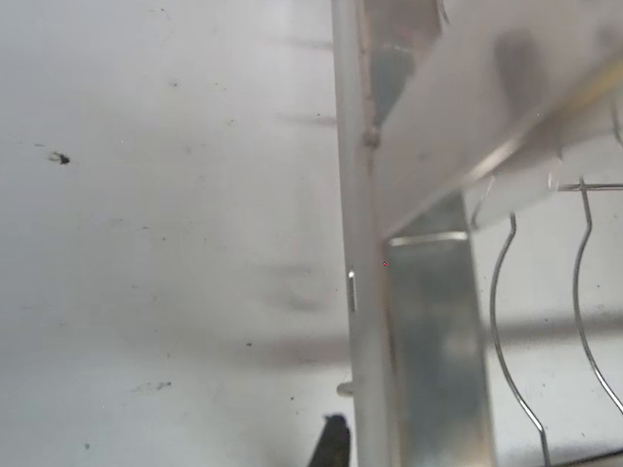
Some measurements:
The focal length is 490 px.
- camera depth of the spot at pixel (4,357): 19 centimeters
- the spot at pixel (240,165) range from camera: 21 centimeters
- the spot at pixel (154,425) range from camera: 19 centimeters
- viewer distance to the spot at pixel (65,46): 21 centimeters
